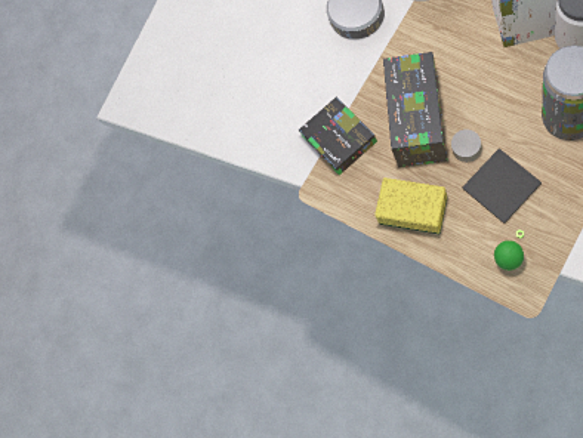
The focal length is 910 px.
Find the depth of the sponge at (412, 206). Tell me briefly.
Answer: It's 1.22 m away.
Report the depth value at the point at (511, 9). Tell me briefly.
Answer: About 1.19 m from the camera.
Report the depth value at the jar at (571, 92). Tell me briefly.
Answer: It's roughly 1.09 m from the lens.
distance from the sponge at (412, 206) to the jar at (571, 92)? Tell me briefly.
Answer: Straight line: 0.26 m.
